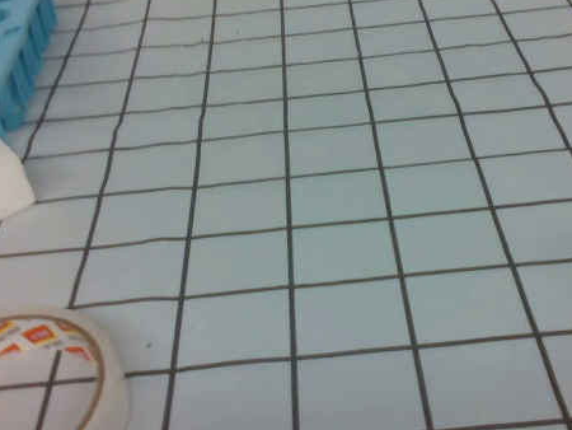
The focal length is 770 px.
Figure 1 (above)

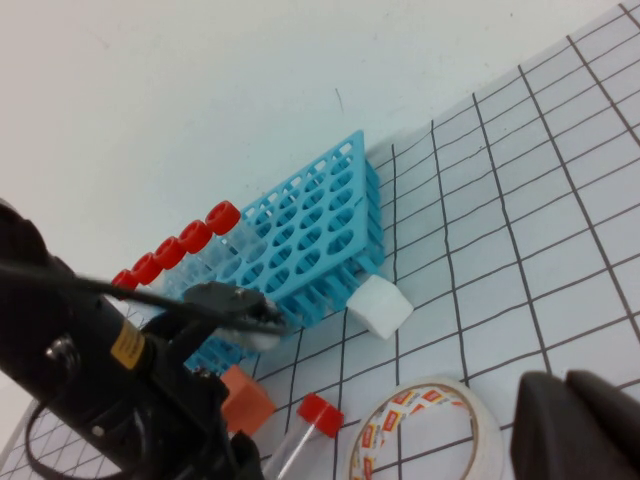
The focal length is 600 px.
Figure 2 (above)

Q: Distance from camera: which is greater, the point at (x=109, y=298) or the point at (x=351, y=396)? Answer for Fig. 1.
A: The point at (x=109, y=298).
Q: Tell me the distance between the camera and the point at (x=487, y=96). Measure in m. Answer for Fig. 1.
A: 0.39 meters.
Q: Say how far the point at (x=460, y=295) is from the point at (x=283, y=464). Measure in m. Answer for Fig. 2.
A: 0.15 meters.
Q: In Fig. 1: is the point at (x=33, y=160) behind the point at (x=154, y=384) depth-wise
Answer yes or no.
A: Yes.
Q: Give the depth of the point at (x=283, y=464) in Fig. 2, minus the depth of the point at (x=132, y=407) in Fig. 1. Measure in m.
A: 0.10 meters.
